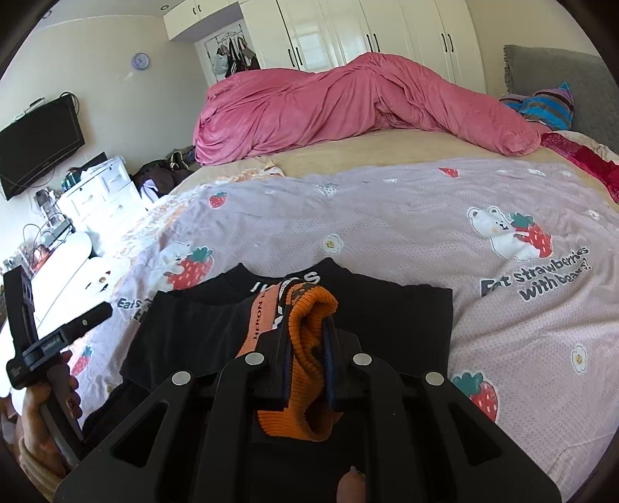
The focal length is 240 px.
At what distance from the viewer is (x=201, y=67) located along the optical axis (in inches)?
91.03

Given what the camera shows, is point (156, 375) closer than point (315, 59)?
Yes

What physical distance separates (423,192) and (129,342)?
572mm

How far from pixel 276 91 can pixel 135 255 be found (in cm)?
90.9

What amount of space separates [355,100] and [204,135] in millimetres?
823

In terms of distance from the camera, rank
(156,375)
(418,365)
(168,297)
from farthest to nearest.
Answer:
(168,297) > (156,375) > (418,365)

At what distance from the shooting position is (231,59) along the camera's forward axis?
7.183 feet

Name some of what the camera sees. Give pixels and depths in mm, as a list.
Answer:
- orange knit sock [309, 371]: 96 mm

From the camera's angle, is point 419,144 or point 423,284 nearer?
point 423,284

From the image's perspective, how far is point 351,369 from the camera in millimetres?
72

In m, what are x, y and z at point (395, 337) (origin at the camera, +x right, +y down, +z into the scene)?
(0.083, 0.079, 0.204)

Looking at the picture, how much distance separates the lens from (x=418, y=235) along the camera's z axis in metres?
0.315

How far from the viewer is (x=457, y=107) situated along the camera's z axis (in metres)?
0.647

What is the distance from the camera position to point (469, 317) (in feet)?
0.641

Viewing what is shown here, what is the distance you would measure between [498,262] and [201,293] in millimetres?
412

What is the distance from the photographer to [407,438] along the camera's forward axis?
0.042 meters

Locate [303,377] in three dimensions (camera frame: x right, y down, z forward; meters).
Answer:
(-0.002, 0.054, 0.094)

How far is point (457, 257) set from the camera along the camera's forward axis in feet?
0.863
